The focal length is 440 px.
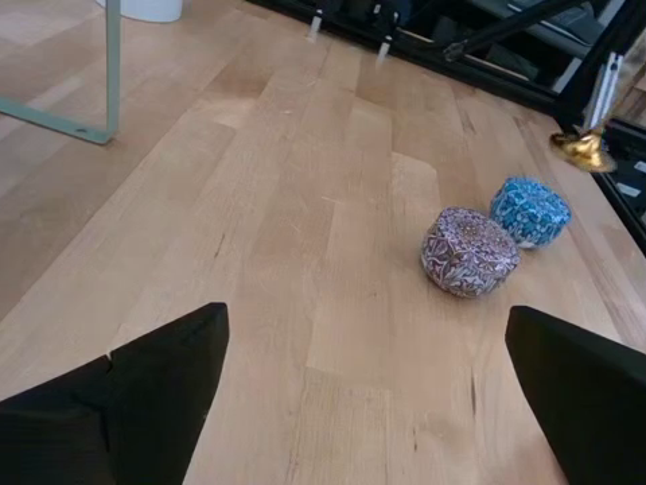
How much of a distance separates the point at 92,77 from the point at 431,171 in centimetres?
32.0

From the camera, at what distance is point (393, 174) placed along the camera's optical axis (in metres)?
0.410

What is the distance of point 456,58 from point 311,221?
0.520 metres

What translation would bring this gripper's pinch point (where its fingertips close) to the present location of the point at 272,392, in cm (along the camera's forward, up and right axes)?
(10.4, -5.4, -3.6)

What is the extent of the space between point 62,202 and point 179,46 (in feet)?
0.915

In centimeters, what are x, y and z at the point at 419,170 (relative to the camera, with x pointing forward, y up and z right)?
(43.0, 7.1, 9.5)

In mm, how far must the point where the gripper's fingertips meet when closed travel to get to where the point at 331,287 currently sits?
169

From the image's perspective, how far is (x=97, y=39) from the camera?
0.422m

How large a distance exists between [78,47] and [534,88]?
68.0cm

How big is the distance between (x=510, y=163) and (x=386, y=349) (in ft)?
1.178

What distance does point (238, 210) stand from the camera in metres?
0.303

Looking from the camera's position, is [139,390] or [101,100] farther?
[101,100]

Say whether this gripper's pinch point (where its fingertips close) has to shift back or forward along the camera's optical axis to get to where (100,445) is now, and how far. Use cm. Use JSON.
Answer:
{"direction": "back", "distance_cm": 5.1}

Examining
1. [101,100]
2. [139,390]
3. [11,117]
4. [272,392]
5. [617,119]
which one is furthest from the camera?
[617,119]

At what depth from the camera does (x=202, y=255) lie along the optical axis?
0.264 metres

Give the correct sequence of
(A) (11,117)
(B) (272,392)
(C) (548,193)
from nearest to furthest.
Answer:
1. (B) (272,392)
2. (A) (11,117)
3. (C) (548,193)

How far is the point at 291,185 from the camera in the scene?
0.346m

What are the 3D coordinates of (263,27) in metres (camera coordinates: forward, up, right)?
(0.591, 0.291, -0.081)

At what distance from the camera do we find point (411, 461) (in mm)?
210

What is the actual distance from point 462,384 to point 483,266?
7.9cm

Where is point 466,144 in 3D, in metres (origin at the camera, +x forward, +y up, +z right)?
(0.518, 0.116, 0.171)

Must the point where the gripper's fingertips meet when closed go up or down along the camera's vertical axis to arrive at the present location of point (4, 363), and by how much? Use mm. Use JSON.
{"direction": "down", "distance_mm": 31}

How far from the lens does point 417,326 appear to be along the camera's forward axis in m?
0.276

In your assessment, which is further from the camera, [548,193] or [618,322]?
[548,193]

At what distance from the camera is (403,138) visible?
1.555ft

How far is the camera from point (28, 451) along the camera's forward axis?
4.7 centimetres

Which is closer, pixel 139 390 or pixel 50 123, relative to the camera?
pixel 139 390
